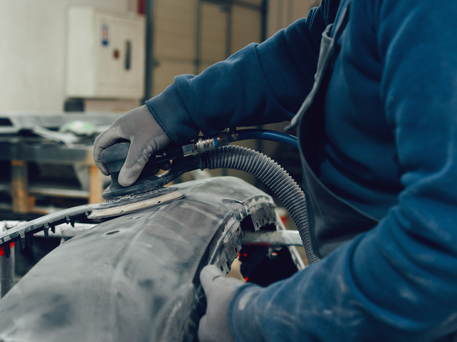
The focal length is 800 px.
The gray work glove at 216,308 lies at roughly 1.30 metres from the camera.
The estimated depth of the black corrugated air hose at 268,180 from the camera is 1.68 metres.
